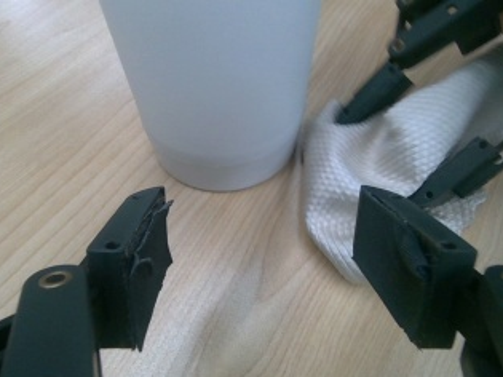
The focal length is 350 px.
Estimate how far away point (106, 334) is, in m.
0.074
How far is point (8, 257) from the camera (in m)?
0.168
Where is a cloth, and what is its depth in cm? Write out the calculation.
Pixel: (384, 152)
Endpoints: (308, 232), (474, 59)
Size in pixels = √((474 − 308)² + (232 − 59)²) = 240 px
Physical size ≈ 11.0 cm
Depth = focal length × physical size ÷ size in pixels = 350 × 11.0 ÷ 240 = 16.0 cm
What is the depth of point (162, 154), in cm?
17.3
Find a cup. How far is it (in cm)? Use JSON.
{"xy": [216, 53], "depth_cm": 11.1}
